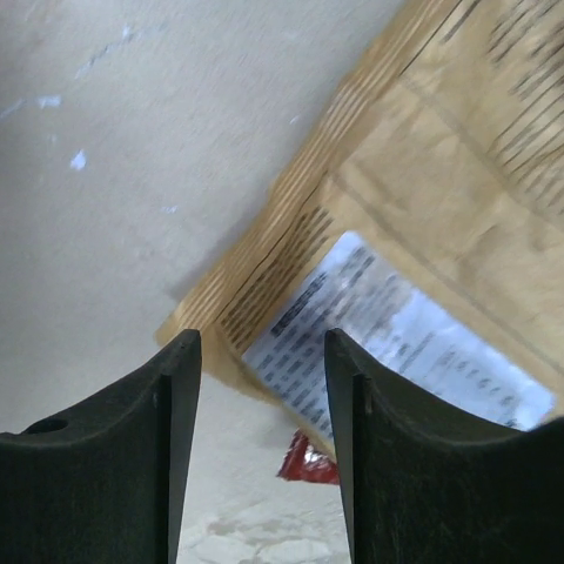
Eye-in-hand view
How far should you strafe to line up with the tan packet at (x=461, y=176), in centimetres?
right: 6.3
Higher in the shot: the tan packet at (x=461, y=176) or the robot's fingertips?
The tan packet at (x=461, y=176).
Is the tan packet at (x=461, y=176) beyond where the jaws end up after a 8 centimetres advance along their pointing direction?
No.
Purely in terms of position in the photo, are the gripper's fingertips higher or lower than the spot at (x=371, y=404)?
Higher.
